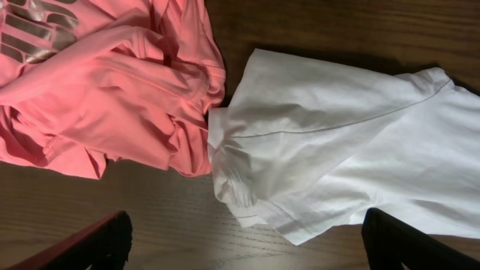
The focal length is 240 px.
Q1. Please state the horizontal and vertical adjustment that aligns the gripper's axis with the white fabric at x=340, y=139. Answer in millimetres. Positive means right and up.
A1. 92, -29

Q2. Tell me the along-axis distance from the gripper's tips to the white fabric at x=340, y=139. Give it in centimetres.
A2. 12.9

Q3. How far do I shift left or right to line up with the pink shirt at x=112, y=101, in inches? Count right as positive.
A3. -4.5

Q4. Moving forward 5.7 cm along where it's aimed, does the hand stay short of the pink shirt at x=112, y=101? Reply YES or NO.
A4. YES

